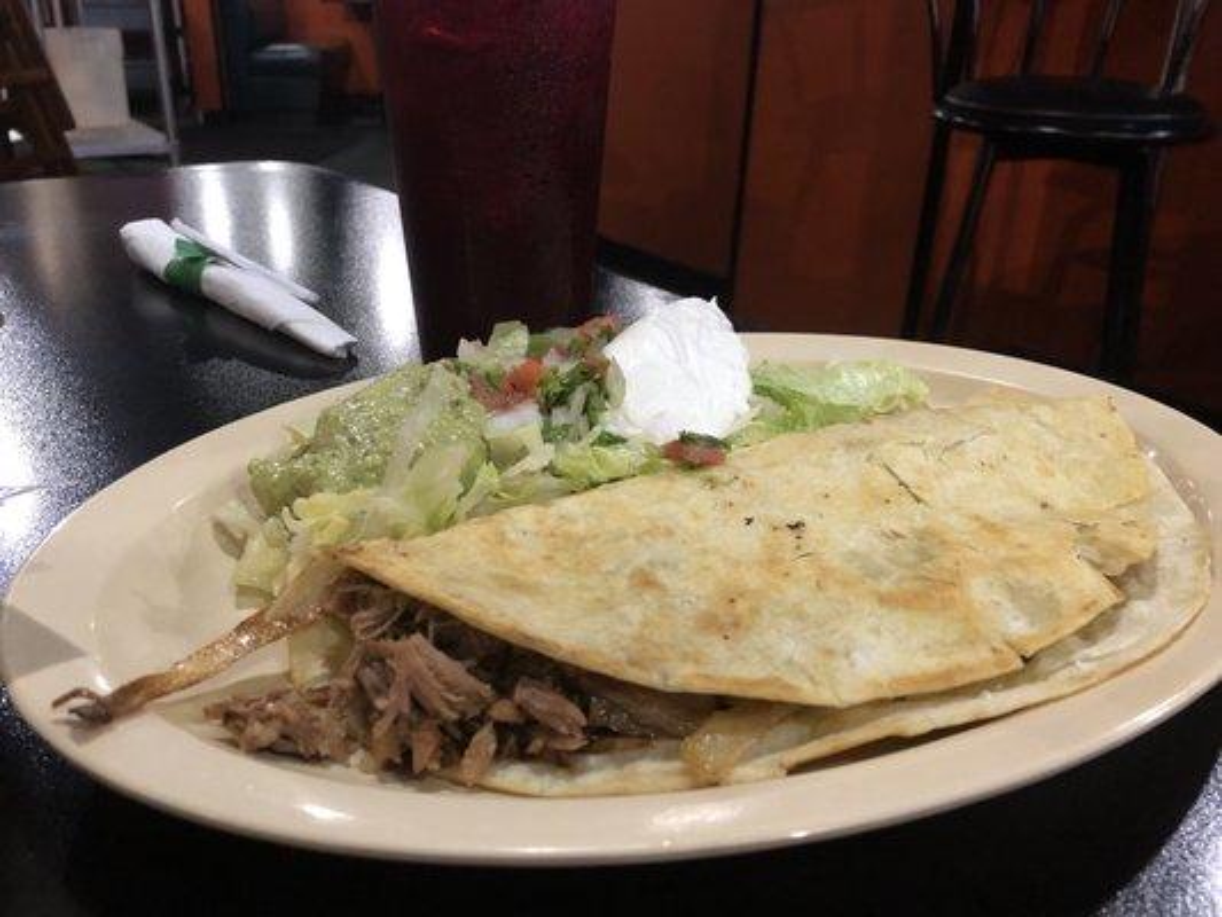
For the folded tortilla at (815, 558) and the white paper napkin at (230, 287), which is farther from the camera? Tell me briefly. Answer: Probably the white paper napkin.
